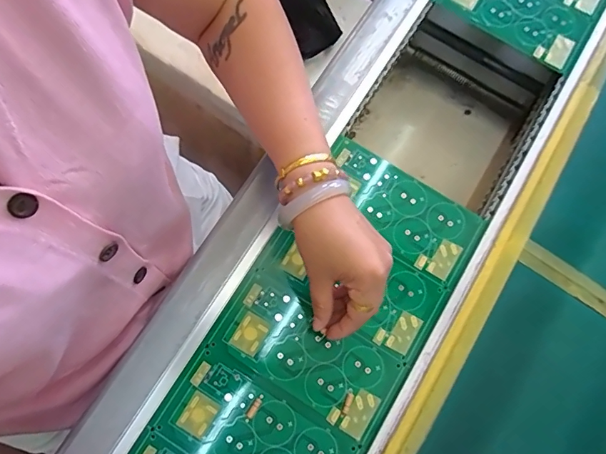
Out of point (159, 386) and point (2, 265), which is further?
point (159, 386)

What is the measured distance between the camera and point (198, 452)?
1.150 feet

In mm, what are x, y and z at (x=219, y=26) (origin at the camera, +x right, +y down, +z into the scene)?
(-70, -166, 377)

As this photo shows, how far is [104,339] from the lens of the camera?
1.194 ft

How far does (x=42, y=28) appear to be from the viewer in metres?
0.215

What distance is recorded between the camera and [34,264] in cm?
23.7

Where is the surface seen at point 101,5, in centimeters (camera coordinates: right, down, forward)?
(-11.1, -12.1, 24.5)

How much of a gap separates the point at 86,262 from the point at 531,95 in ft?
1.812

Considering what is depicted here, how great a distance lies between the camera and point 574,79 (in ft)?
1.594

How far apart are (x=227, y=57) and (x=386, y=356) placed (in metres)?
0.289

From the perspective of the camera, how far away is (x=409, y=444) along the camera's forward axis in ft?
1.181

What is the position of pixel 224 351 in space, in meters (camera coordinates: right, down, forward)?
(-0.068, 0.107, 0.376)

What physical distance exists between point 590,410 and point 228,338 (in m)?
0.325

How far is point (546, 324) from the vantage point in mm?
415

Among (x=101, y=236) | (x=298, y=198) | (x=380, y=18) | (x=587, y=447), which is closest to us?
(x=101, y=236)

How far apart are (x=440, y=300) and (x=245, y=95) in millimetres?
249

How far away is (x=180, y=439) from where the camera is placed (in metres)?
0.353

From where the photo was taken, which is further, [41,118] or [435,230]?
[435,230]

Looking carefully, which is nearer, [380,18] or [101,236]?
[101,236]

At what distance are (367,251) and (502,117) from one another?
355 millimetres

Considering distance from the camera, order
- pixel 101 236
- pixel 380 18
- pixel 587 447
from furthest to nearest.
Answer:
pixel 380 18 → pixel 587 447 → pixel 101 236

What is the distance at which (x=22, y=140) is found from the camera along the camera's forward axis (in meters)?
0.224

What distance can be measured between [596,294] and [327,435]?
0.890 ft
